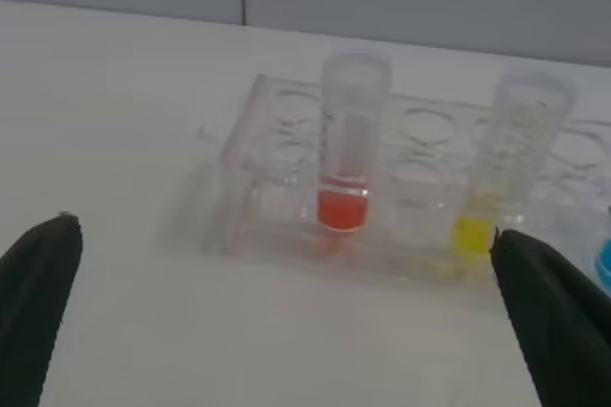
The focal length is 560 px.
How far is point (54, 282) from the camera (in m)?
0.11
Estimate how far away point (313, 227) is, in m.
0.34
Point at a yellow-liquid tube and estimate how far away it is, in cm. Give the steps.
Position in the image: (502, 174)
Endpoints: (454, 257), (546, 74)
Apparent size = √((546 - 454)² + (257 - 74)²) = 205 px
True size ≈ 10.2 cm
Depth = focal length × true size / apparent size = 560 × 10.2 / 205 = 27.9 cm
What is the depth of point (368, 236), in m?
0.33
